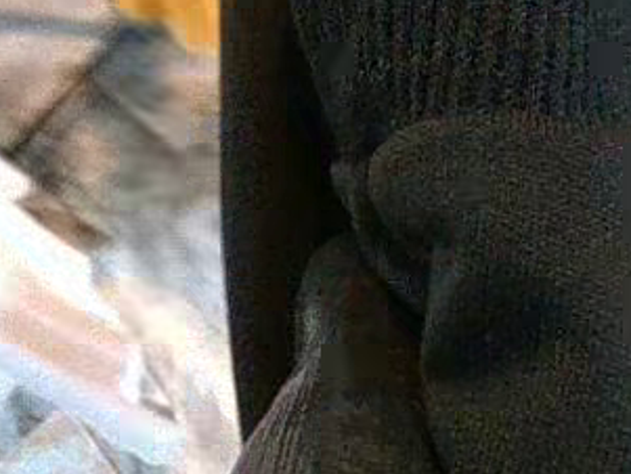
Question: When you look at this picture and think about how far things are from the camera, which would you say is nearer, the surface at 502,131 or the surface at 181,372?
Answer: The surface at 502,131.

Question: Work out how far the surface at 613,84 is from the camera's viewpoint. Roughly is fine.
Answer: About 7 cm.

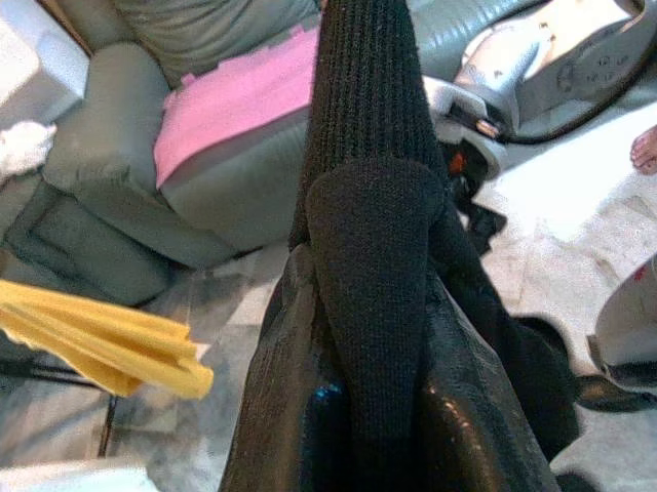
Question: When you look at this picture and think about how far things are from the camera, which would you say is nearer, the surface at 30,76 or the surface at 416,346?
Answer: The surface at 416,346.

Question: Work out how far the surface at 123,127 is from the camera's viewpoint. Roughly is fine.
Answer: About 99 cm.

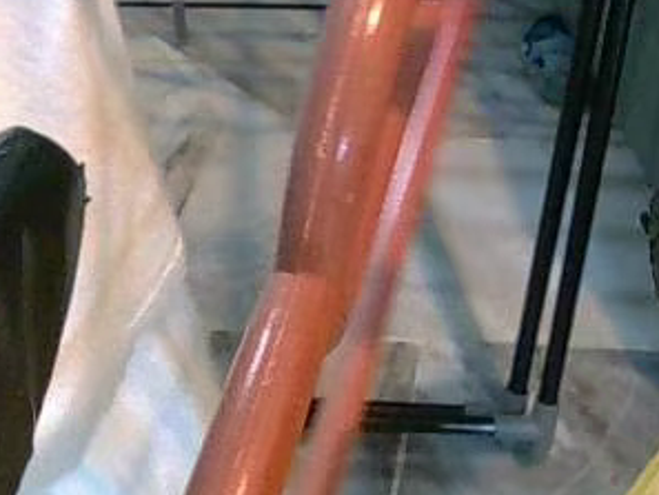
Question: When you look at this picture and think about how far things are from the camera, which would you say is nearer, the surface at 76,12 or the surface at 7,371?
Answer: The surface at 7,371.

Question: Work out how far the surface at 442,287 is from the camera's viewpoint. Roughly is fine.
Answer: About 102 cm.

